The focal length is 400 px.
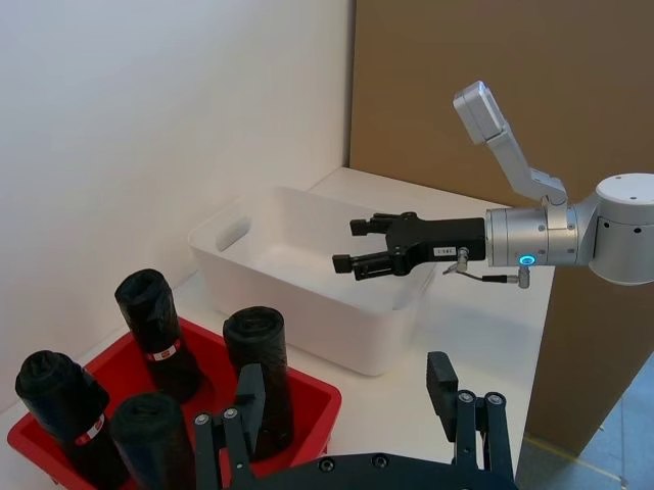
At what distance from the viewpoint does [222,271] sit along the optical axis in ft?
1.618

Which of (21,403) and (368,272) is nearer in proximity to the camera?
(368,272)

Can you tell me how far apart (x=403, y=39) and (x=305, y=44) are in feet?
0.662

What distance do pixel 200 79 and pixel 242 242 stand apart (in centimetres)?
23.8

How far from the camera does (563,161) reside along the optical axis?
738 mm

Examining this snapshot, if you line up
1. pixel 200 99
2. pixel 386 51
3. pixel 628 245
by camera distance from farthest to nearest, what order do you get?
pixel 386 51, pixel 200 99, pixel 628 245

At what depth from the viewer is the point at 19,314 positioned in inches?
16.44

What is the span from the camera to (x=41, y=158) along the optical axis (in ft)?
1.301

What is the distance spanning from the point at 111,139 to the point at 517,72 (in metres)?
0.663

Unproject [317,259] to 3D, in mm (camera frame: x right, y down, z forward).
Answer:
(-18, 33, 653)

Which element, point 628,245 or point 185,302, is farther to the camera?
point 185,302

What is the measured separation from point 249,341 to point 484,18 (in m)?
0.694

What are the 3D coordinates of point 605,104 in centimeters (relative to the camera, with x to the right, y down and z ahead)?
(46.5, -22.7, 66.9)

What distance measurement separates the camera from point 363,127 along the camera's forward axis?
35.57 inches

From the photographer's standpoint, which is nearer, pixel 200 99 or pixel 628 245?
pixel 628 245

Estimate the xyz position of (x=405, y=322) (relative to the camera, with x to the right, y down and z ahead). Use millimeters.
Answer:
(81, 87, 424)

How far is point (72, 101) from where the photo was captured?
0.407 meters

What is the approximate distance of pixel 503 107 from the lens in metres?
0.748

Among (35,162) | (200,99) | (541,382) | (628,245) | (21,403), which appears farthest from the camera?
(541,382)

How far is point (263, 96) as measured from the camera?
0.663 m

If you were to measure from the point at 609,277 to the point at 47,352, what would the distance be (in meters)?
0.460

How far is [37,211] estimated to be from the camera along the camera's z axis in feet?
1.332

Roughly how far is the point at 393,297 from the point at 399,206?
0.916ft
